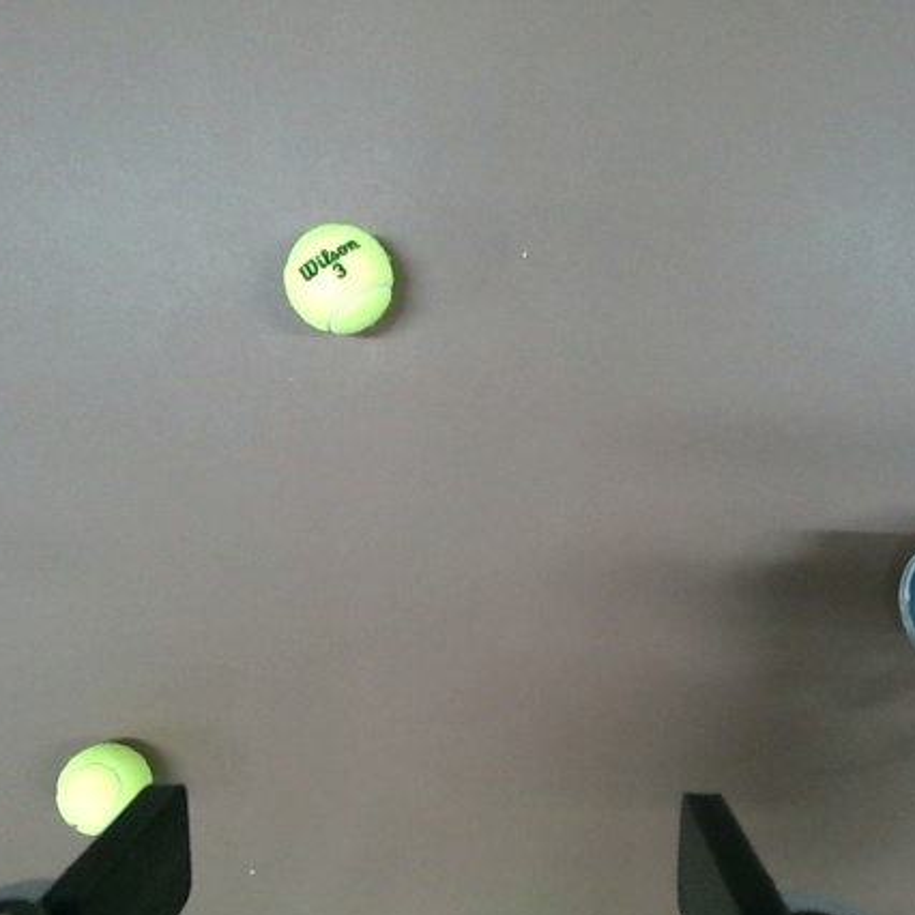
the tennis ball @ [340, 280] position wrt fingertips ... left by 3 inches, up by 7 inches, forward by 14 inches
